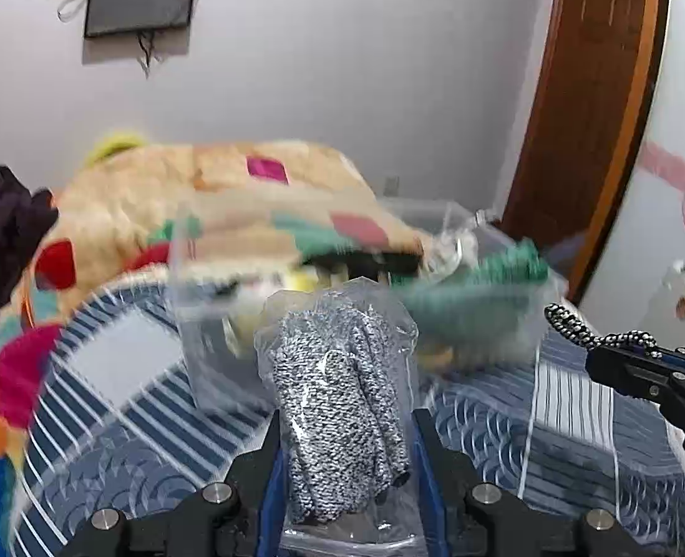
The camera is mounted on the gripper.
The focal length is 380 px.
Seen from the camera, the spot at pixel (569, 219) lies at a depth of 1.829 m.
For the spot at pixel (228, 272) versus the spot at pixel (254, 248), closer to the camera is the spot at pixel (228, 272).
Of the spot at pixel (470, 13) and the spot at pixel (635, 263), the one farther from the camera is the spot at pixel (470, 13).
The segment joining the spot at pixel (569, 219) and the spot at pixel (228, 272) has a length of 2.032 m.
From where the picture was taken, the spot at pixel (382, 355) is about 0.119 m away.
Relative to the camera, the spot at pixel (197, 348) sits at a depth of 0.172 m.
